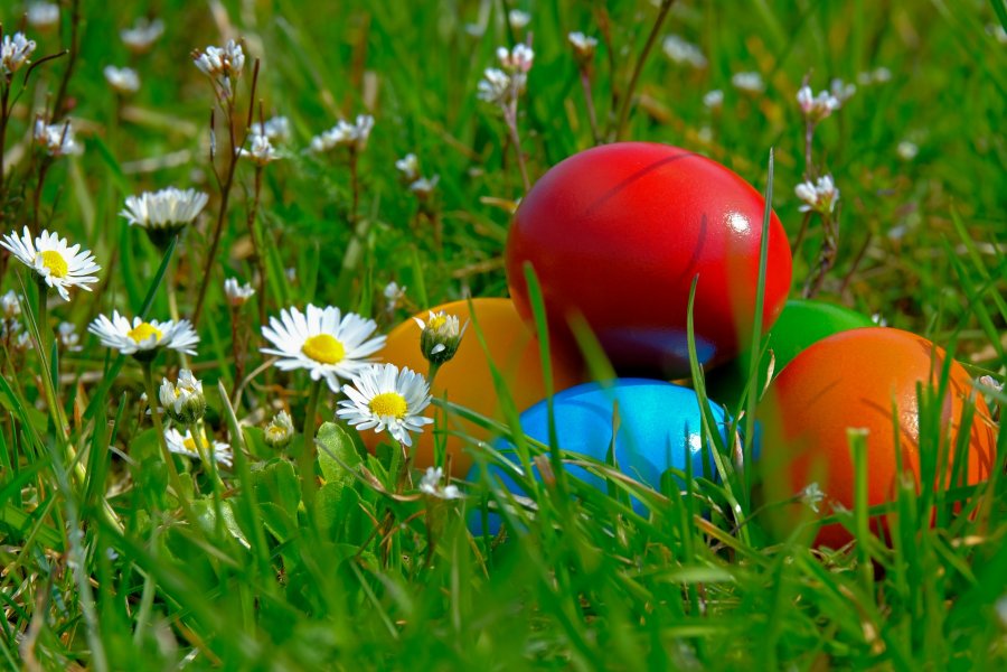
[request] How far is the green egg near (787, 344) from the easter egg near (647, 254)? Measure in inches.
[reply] ~1.7 in
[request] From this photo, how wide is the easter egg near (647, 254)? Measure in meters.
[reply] ~0.046 m
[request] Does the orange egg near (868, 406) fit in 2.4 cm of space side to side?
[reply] nope
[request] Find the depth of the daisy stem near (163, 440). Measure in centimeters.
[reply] ~30.6 cm
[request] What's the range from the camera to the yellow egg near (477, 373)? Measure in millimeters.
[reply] ~346 mm
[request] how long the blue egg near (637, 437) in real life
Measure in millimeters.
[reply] ~51 mm
